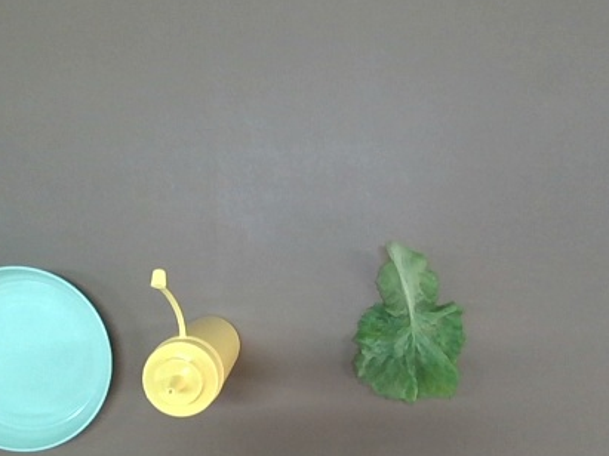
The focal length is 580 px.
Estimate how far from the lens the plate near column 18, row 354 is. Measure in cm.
Roughly 61.8 cm.
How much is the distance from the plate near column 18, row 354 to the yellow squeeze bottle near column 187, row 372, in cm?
Roughly 27.8 cm.
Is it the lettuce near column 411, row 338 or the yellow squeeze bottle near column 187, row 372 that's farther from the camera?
It would be the lettuce.
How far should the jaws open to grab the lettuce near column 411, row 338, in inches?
4.2 in
